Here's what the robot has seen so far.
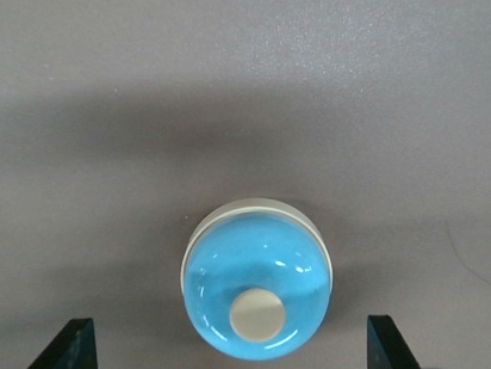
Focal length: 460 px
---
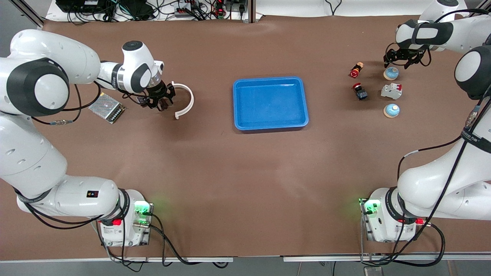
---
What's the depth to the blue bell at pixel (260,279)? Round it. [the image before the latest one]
17 centimetres from the camera.
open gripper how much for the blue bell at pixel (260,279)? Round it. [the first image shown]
Looks like 6 centimetres.
